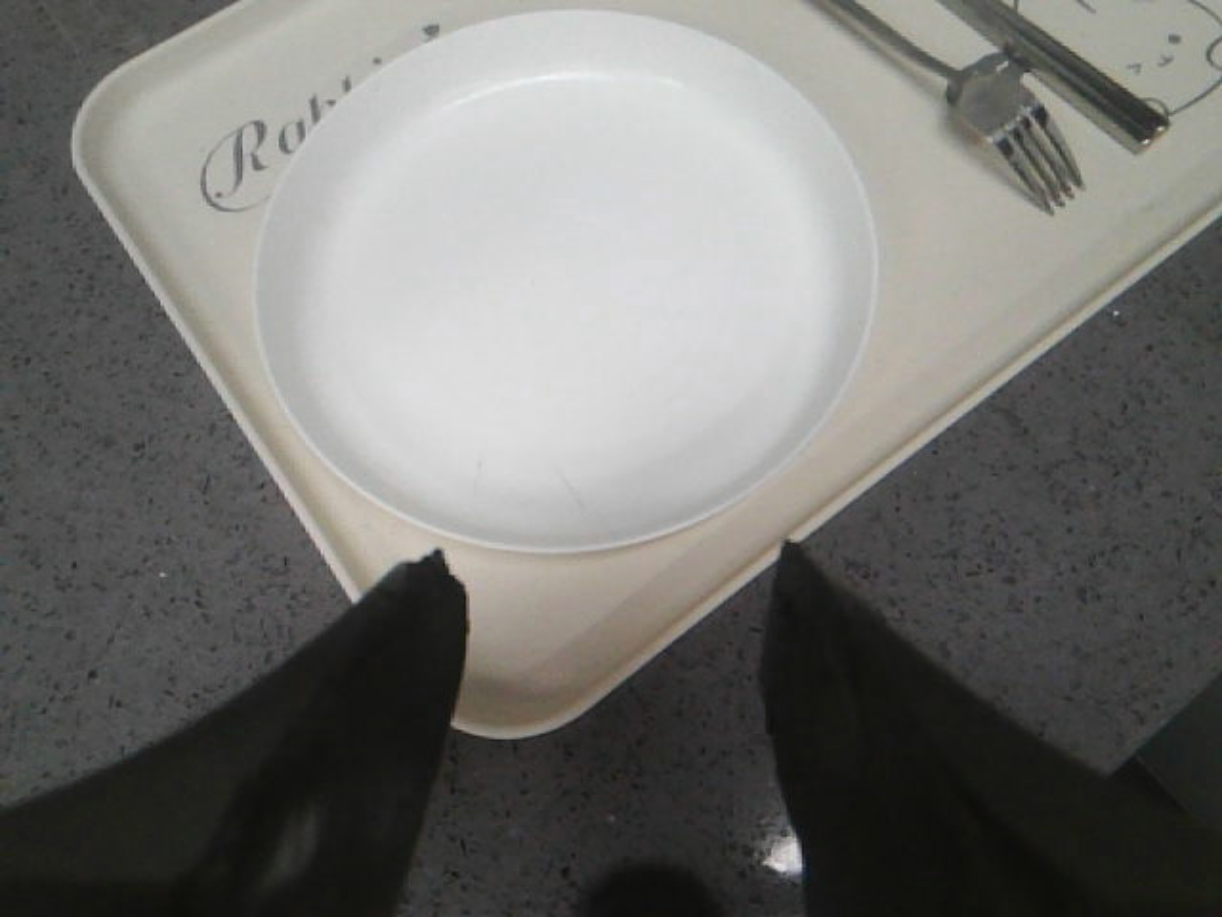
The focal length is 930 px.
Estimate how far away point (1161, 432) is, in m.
0.27
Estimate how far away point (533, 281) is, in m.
0.30
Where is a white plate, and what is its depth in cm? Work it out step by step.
Position in the image: (566, 281)
Edge pixels: (256, 281), (875, 281)
Apparent size = 875 - 256 = 619 px
Actual size: about 18.4 cm
Distance from the camera = focal length * actual size / apparent size = 930 * 18.4 / 619 = 27.6 cm
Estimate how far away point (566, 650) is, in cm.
25.3
